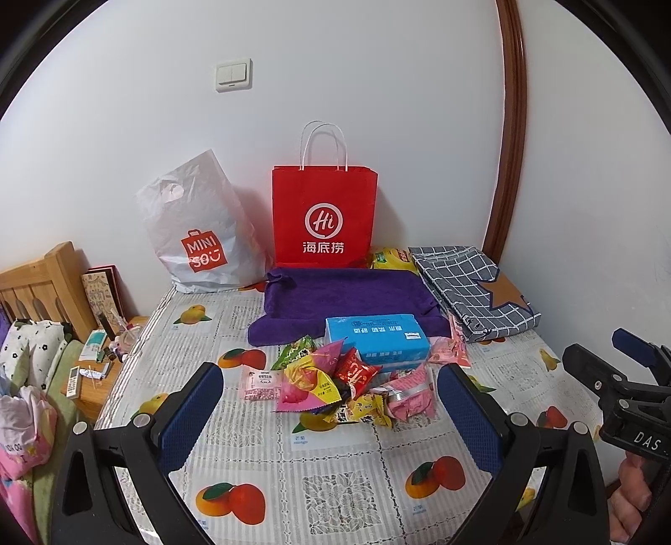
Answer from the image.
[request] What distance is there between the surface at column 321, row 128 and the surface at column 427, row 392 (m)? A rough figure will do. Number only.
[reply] 0.60
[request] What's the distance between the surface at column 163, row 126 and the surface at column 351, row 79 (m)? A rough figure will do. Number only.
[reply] 0.49
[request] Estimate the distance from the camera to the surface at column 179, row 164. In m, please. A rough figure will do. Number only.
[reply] 0.52
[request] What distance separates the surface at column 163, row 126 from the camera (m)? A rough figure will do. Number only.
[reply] 0.45
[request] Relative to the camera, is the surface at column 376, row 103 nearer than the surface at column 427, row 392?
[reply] No
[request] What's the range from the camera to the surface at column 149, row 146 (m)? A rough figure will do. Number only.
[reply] 0.47
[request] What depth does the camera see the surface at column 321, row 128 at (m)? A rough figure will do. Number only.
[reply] 0.54
